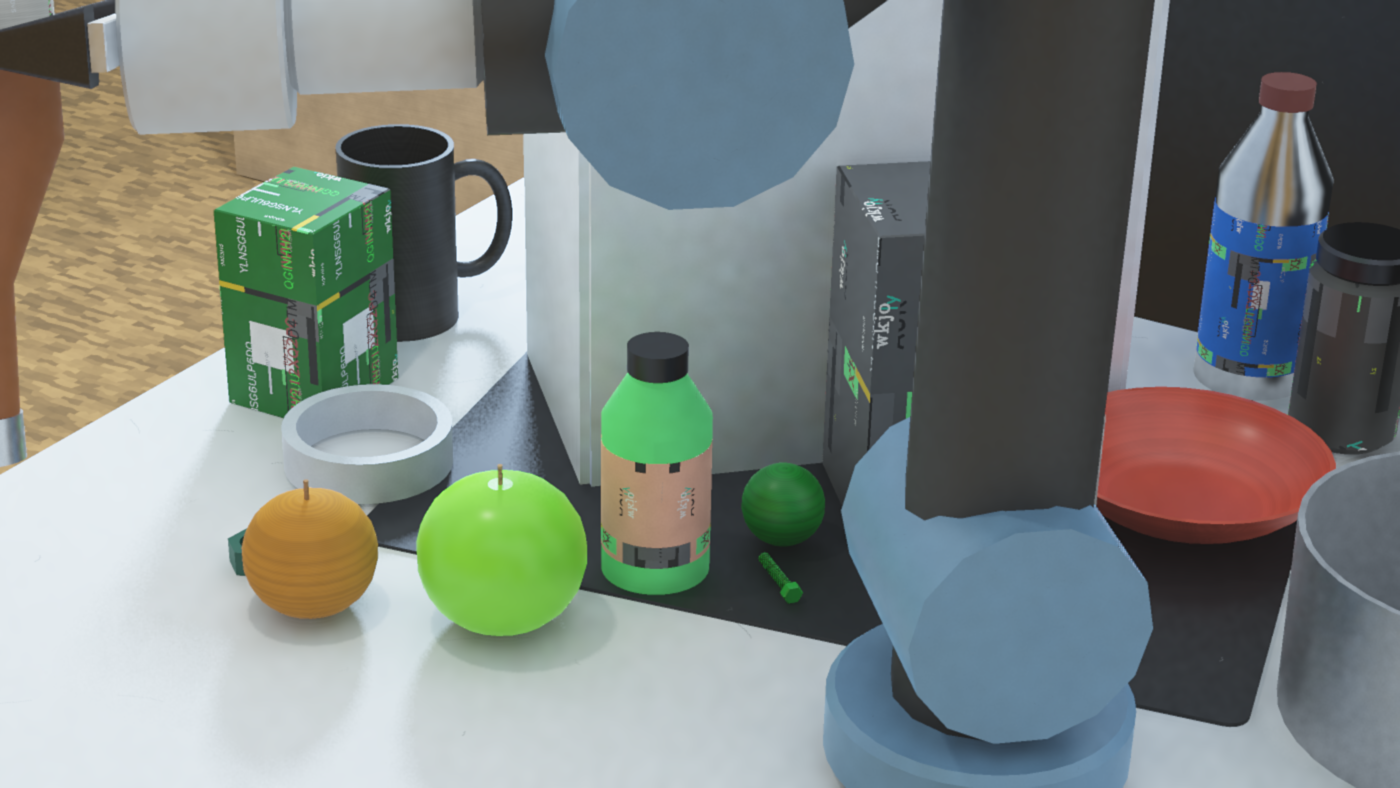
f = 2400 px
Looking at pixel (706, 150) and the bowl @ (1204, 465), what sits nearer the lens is pixel (706, 150).
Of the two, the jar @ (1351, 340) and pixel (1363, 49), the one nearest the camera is the jar @ (1351, 340).
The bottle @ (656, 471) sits 116cm from the camera.
